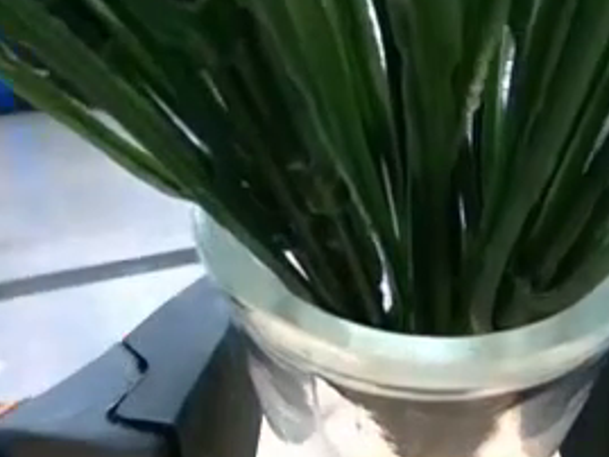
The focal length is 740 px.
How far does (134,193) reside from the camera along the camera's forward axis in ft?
8.014

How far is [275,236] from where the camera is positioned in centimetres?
7.4

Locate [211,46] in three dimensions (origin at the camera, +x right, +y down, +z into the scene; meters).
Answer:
(-0.008, -0.016, 0.062)

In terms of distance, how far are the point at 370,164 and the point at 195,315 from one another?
0.030 metres

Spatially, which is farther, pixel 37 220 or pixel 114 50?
pixel 37 220

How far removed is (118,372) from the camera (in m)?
0.071

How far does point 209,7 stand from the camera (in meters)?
0.060

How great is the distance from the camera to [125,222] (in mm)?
2316

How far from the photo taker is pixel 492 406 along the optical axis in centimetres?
7.4

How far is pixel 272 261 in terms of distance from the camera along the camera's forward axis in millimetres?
75

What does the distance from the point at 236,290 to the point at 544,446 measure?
4.1 centimetres

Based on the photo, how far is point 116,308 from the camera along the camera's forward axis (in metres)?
2.005

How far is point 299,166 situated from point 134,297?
204.1 cm

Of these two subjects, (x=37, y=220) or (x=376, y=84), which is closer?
(x=376, y=84)

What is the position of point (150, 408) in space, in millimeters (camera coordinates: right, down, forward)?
(-13, 15, 65)

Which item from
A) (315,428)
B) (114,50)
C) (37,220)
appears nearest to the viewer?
(114,50)

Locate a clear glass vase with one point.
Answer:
[422, 376]
